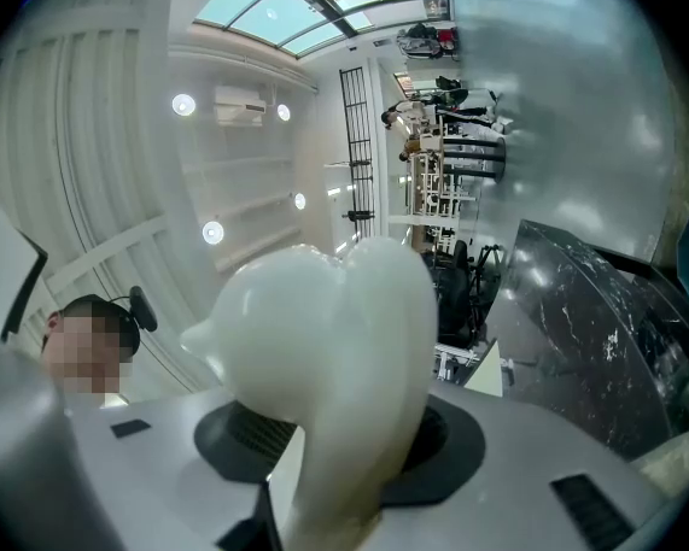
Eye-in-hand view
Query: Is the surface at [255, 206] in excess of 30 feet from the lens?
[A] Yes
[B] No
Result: B
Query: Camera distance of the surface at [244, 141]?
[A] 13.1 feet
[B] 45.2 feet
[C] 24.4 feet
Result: A
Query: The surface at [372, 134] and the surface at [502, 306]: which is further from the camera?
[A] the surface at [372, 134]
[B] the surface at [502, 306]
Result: A
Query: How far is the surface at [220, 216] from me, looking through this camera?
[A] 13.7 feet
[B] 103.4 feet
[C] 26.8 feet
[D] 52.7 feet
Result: A
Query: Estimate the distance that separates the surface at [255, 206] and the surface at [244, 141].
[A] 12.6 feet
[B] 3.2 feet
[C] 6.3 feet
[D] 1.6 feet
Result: C
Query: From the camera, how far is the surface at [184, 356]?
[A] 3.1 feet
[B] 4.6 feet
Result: B
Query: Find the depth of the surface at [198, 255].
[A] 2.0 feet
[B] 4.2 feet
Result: B
